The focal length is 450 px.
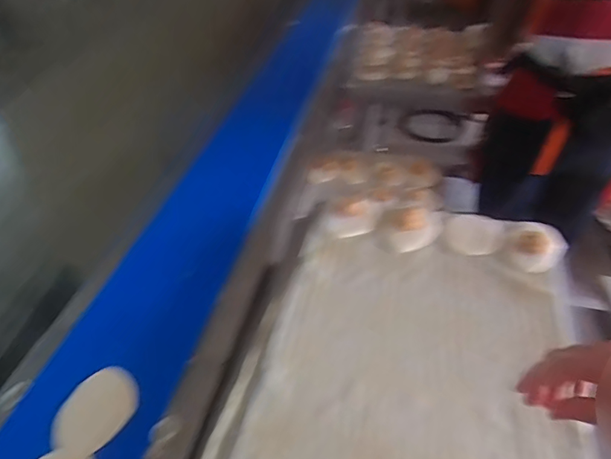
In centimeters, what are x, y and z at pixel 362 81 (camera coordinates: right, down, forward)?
(19.7, -51.1, 156.6)

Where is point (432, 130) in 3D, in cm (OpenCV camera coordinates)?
(79.3, -62.0, 282.5)

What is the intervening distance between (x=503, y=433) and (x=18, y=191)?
1569 millimetres

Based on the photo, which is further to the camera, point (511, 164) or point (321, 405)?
point (511, 164)

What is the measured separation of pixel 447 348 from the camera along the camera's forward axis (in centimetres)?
60.7

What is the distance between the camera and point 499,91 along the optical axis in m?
1.345

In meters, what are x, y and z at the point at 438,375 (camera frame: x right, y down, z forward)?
(0.167, 0.184, 0.570)

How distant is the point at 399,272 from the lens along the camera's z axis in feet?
2.301

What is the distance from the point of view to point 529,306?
66.9 centimetres

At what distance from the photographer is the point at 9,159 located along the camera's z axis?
144.7 cm

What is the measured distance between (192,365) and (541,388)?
46.2 centimetres

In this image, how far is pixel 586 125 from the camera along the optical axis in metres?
0.997

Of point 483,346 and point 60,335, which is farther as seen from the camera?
point 60,335

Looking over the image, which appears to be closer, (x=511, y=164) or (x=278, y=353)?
(x=278, y=353)

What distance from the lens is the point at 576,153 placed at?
110.0cm

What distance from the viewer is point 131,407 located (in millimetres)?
620

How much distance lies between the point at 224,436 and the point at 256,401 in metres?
0.051

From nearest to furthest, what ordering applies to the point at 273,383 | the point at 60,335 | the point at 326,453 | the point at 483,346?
the point at 326,453 < the point at 273,383 < the point at 483,346 < the point at 60,335

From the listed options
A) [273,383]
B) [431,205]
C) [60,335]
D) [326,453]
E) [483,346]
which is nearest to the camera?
[326,453]

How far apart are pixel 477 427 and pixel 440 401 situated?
0.047 meters

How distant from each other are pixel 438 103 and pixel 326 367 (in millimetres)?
1252

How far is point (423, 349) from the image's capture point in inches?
23.54

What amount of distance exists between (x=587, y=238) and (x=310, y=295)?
129.5 cm
